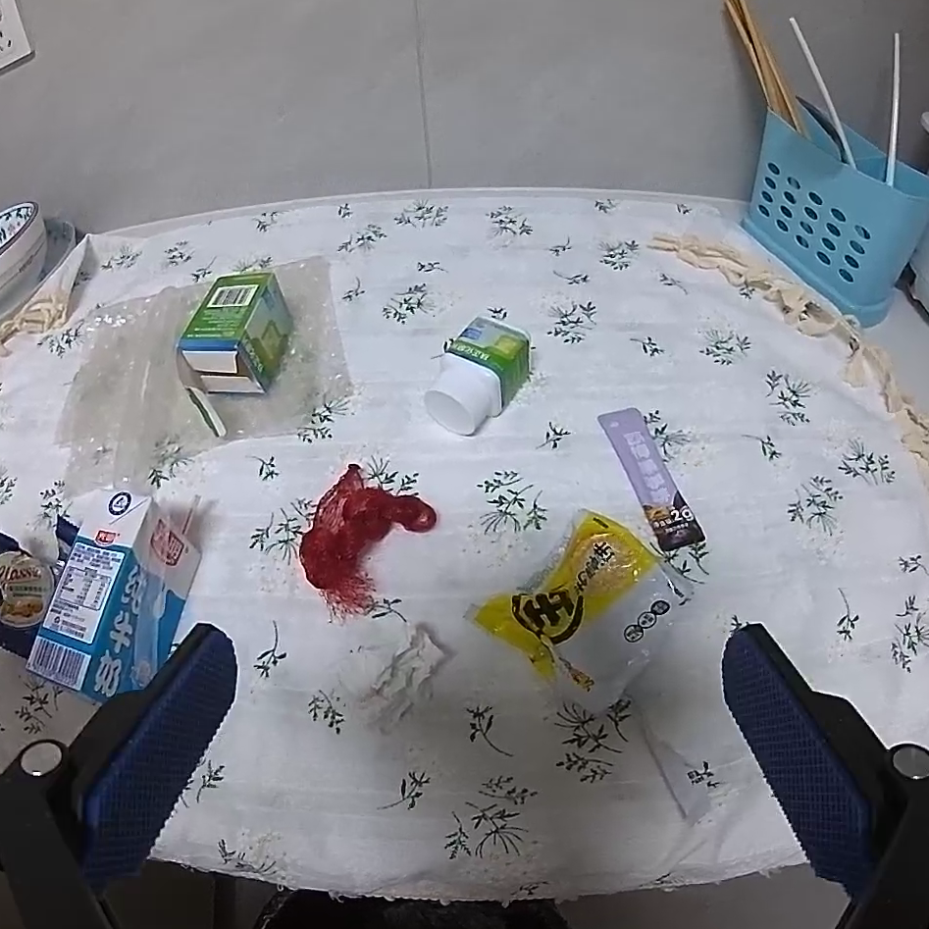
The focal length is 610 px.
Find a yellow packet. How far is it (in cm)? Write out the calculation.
Pixel: (593, 616)
Edges: (543, 569), (650, 658)
Size in the image = √((650 - 543)² + (658 - 569)²) = 139 px
Physical size ≈ 7.2 cm
Distance from the camera = focal length × physical size / size in the image = 610 × 7.2 / 139 = 31.6 cm
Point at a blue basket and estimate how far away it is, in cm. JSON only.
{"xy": [838, 227], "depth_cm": 39.2}
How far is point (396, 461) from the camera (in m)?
0.362
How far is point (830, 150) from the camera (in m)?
0.367
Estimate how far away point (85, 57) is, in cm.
38.3
